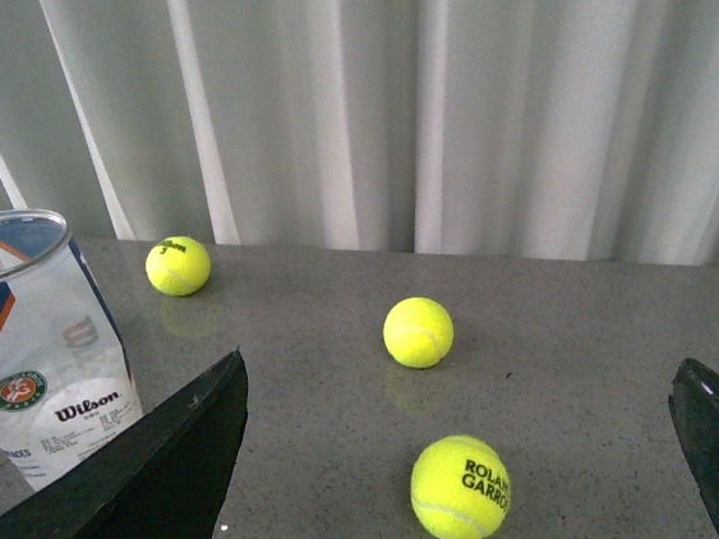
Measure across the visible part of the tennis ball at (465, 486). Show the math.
Actual size ~ 6.5 cm
Edges: (416, 511), (504, 468)
Apparent size = sqrt((504 - 416)**2 + (511 - 468)**2) = 98 px
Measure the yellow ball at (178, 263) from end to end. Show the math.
Actual size ~ 6.7 cm
Edges: (178, 236), (178, 295)
Apparent size = 295 - 236 = 59 px
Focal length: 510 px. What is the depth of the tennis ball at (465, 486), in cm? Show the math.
Depth = focal length * actual size / apparent size = 510 * 6.5 / 98 = 33.8 cm
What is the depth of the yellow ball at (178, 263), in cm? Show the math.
Depth = focal length * actual size / apparent size = 510 * 6.7 / 59 = 57.9 cm
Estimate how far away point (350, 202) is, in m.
0.660
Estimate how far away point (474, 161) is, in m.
0.628
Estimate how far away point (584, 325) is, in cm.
56.0
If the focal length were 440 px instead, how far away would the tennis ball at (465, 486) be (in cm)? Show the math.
Depth = focal length * actual size / apparent size = 440 * 6.5 / 98 = 29.2 cm
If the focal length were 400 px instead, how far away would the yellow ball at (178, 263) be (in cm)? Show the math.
Depth = focal length * actual size / apparent size = 400 * 6.7 / 59 = 45.4 cm
